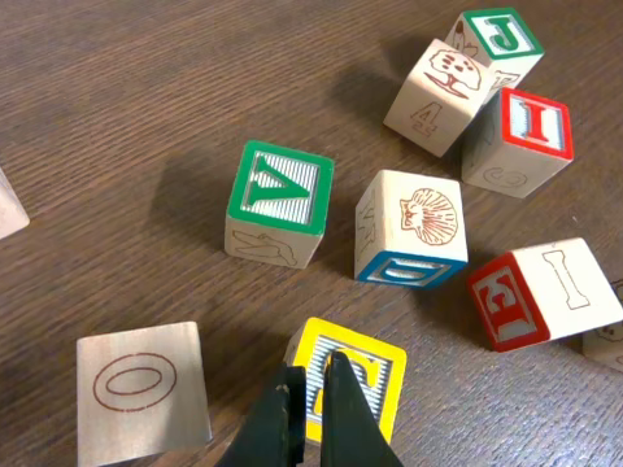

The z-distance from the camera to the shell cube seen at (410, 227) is 13.7 cm.
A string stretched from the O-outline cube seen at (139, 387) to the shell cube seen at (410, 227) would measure 9.1 cm.
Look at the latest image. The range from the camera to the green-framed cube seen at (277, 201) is 13.2 cm.
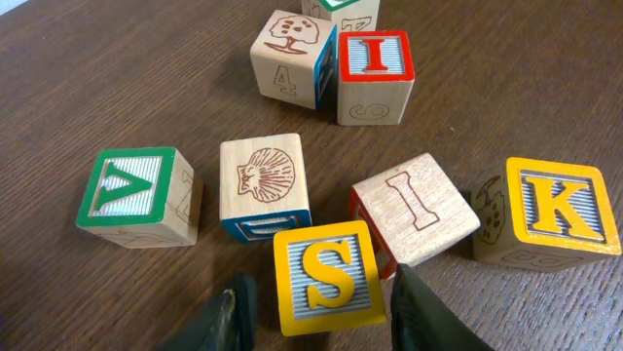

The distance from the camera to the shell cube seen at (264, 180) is 10.8 cm.
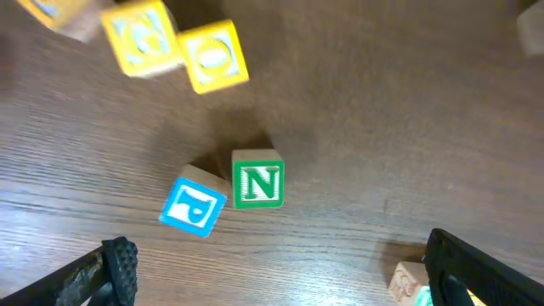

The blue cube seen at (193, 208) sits 16.3 cm from the camera.
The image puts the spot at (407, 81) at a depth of 19.7 cm.
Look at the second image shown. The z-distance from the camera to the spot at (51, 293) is 12.5 cm.
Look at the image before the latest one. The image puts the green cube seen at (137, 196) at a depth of 10.9 cm.
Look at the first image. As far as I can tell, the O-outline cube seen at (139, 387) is 10.2 cm from the camera.
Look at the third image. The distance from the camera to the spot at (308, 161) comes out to 19.9 cm.
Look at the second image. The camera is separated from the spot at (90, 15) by 20.3 cm.
